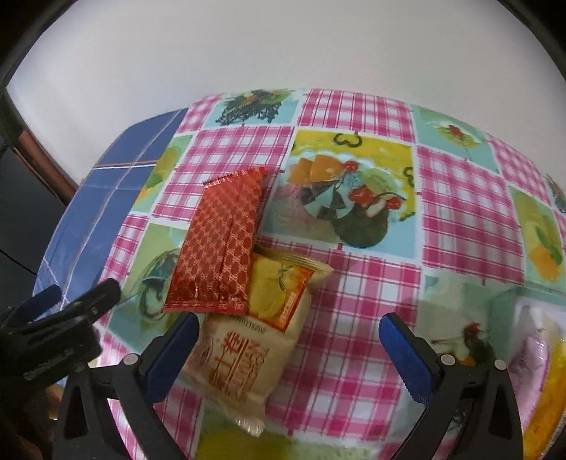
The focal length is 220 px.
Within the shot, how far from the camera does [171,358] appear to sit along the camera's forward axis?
0.074m

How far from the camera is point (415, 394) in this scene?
0.204 ft

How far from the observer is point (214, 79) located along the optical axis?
242 millimetres

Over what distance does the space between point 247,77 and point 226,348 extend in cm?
31.8

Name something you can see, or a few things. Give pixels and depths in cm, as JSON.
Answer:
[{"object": "yellow packet", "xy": [248, 350], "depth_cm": 9.8}]

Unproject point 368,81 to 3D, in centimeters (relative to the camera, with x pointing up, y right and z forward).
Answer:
(20.3, 9.8, 19.1)

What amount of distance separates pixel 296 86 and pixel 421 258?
25.1 centimetres

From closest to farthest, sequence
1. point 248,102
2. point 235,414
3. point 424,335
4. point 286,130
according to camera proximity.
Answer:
point 235,414
point 424,335
point 286,130
point 248,102

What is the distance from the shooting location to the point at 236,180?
164 millimetres

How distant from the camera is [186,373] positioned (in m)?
0.099

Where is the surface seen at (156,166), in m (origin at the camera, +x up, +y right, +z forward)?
(0.104, -0.163, 0.223)

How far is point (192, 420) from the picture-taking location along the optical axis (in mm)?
106

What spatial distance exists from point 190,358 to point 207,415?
0.173 feet

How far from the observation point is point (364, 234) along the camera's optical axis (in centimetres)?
14.7

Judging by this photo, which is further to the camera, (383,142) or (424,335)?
(383,142)

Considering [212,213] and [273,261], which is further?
[212,213]

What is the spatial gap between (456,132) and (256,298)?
273 millimetres

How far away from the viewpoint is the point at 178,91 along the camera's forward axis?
0.269 meters
